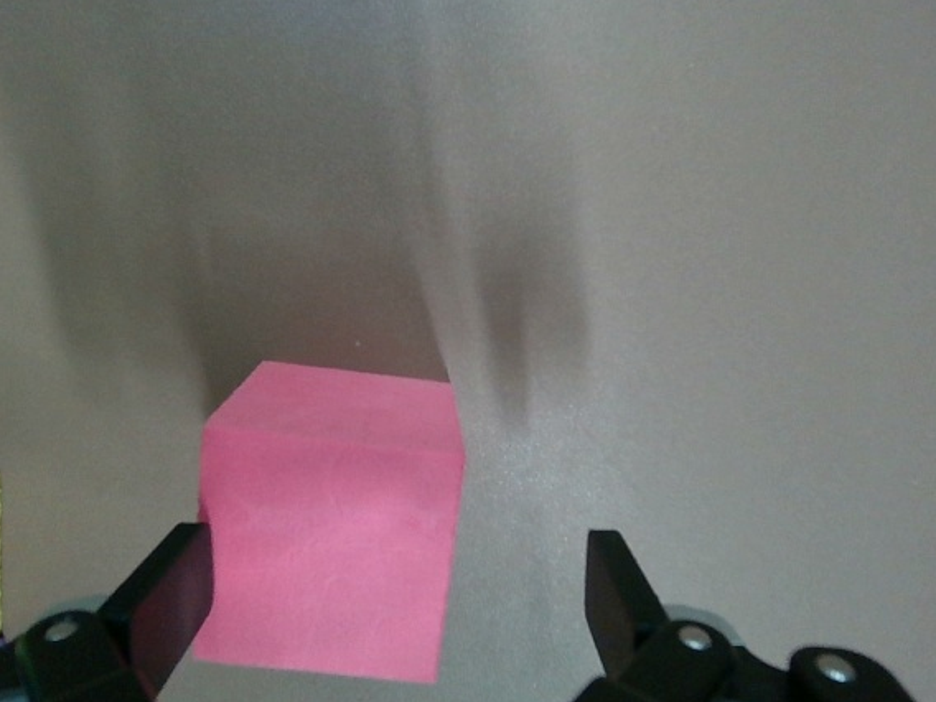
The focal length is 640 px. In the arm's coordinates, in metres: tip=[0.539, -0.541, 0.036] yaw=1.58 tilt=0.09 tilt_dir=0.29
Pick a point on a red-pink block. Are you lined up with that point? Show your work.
Red-pink block: at (333, 518)
Going straight down, the gripper lands at: (400, 561)
Error right in the image ≈ -0.014 m
Error up in the image ≈ 0.021 m
Image right, in the arm's axes = (cos(yaw), sin(yaw)) = (cos(1.58), sin(1.58)) = (-0.009, 1.000)
Image up, in the arm's axes = (-sin(yaw), cos(yaw)) = (-1.000, -0.009)
Move = error right · image right + error up · image up = -0.014 · (-0.009, 1.000) + 0.021 · (-1.000, -0.009) = (-0.021, -0.014) m
New position = tip + move = (0.539, -0.541) + (-0.021, -0.014) = (0.518, -0.555) m
Distance to move = √((-0.021)² + (-0.014)²) = 0.025 m
Lined up (within 0.02 m)? 0.025 ≥ 0.02, so no
